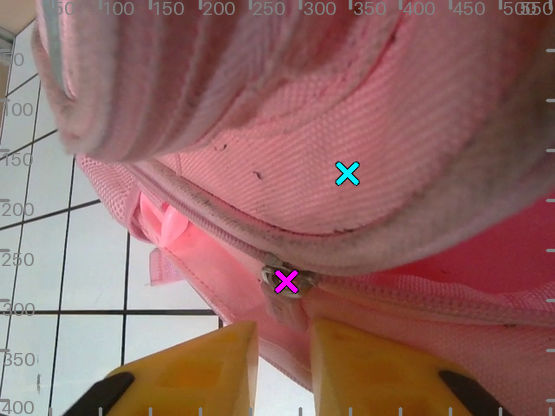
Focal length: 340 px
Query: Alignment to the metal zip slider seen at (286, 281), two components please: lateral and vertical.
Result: Right by 0.000 m; up by 0.021 m
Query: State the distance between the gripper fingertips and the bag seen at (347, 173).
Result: 0.054 m
